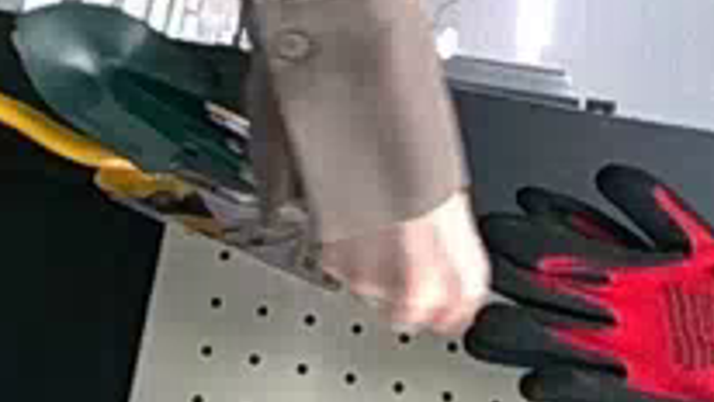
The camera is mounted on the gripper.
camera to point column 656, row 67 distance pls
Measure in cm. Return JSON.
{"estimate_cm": 280.2}

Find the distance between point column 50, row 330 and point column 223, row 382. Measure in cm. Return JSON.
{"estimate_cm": 11.8}

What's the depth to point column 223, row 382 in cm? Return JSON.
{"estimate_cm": 45.1}

